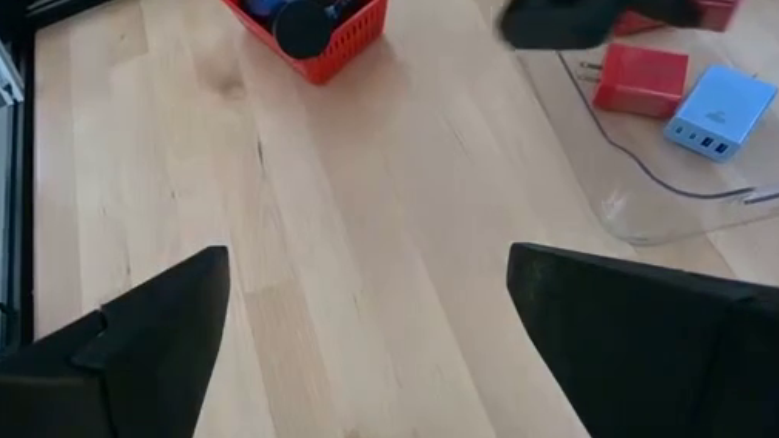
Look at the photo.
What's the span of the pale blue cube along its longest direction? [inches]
About 2.5 inches
